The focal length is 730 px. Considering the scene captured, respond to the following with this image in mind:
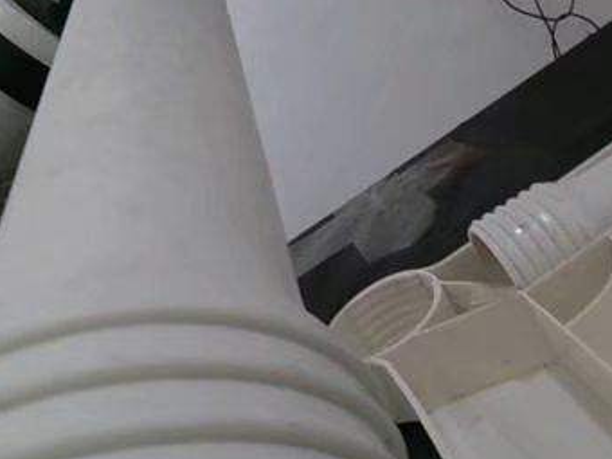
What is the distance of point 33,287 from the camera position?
85 mm

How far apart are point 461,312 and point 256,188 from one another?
0.538 feet

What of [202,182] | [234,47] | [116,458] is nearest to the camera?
[116,458]

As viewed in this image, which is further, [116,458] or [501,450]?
[501,450]

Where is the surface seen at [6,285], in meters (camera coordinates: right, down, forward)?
(-0.033, 0.006, 0.088)

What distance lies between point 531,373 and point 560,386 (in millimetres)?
14

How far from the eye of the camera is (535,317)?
23.6 centimetres

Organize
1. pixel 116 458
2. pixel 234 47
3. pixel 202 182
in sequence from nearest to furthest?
pixel 116 458 → pixel 202 182 → pixel 234 47

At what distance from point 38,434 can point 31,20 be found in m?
0.229

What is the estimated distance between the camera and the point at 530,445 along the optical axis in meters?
0.218

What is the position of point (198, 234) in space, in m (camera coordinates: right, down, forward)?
(-0.013, 0.001, 0.092)

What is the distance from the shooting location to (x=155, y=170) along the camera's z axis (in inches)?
3.99

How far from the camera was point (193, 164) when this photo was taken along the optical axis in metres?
0.105

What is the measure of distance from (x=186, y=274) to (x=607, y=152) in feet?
0.777

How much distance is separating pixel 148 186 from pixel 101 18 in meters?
0.059

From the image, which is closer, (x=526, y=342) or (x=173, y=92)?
(x=173, y=92)

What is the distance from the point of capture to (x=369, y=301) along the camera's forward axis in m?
0.282

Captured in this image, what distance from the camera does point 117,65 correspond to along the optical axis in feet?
0.413

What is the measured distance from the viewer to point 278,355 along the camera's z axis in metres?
0.075

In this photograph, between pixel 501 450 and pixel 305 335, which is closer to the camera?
pixel 305 335

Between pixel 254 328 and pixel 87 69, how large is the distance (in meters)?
0.070

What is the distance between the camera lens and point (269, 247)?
0.325ft

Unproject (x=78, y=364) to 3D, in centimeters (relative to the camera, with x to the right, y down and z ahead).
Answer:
(-2.0, 1.2, 6.8)
